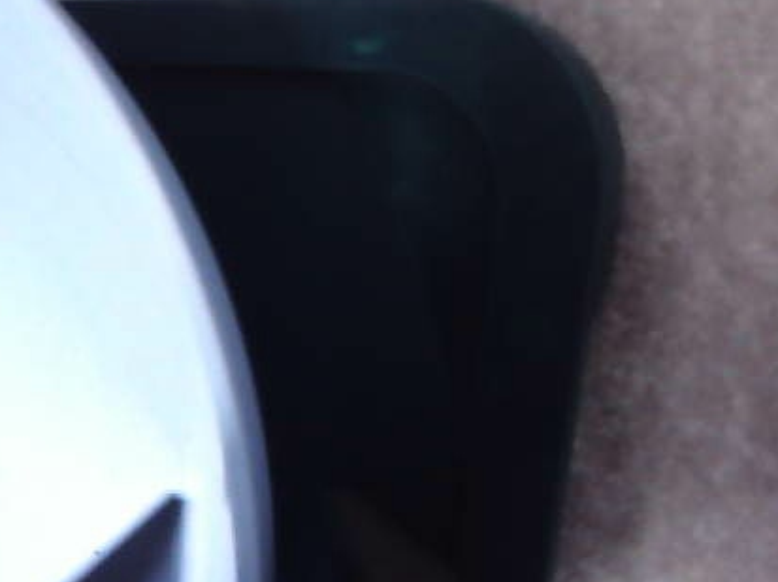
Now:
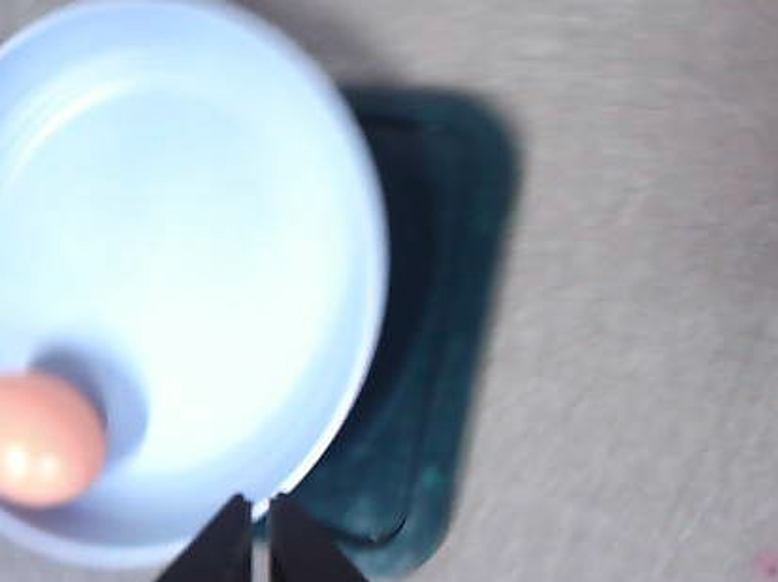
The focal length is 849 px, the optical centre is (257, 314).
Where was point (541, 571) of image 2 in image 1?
out of view
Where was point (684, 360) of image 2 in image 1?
out of view
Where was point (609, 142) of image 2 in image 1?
out of view
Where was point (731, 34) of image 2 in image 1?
out of view
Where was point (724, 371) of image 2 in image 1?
out of view
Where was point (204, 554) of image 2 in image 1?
on the gripper
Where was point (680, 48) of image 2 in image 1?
out of view
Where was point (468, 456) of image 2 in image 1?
out of view
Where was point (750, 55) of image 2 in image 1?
out of view
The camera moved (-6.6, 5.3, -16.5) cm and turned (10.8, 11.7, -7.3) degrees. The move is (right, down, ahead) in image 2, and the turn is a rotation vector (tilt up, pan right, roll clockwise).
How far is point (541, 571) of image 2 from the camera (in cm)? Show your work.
Same point in image 1: out of view, so can't triangulate
Depth ≈ 26.9 cm
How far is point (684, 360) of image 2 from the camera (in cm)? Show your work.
Same point in image 1: out of view, so can't triangulate
Depth ≈ 25.6 cm
